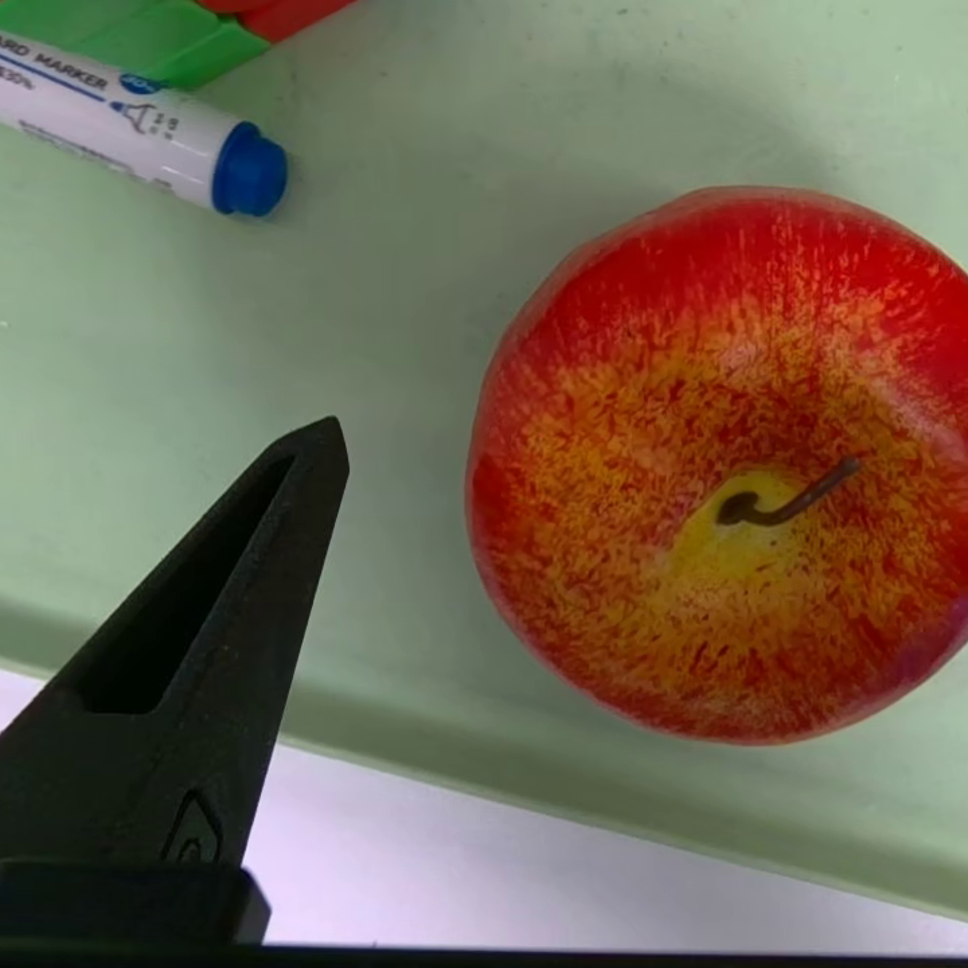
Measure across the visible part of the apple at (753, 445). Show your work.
Real span ≈ 7.0 cm
Edge pixels: (713, 740), (788, 190)
Span in the image = √((788 − 713)² + (740 − 190)²) = 555 px
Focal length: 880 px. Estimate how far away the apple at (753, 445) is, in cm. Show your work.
Depth = focal length × real span / span in the image = 880 × 7.0 / 555 = 11.1 cm
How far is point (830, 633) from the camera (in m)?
0.108
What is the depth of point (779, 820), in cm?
19.6
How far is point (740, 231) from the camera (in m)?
0.098
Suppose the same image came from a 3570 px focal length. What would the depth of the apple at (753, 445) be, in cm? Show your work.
Depth = focal length × real span / span in the image = 3570 × 7.0 / 555 = 45.0 cm
